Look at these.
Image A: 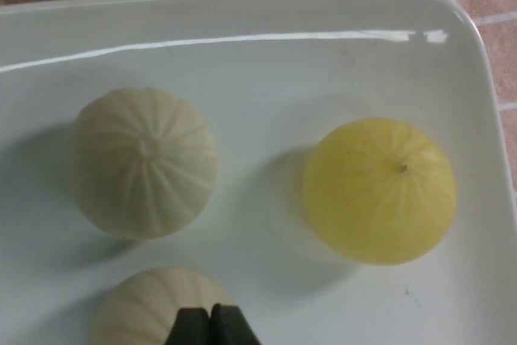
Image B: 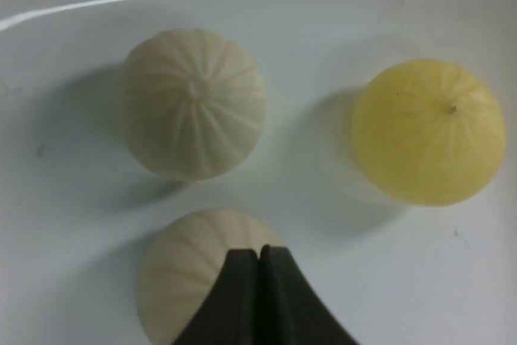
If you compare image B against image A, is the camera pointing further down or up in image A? up
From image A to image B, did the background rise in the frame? yes
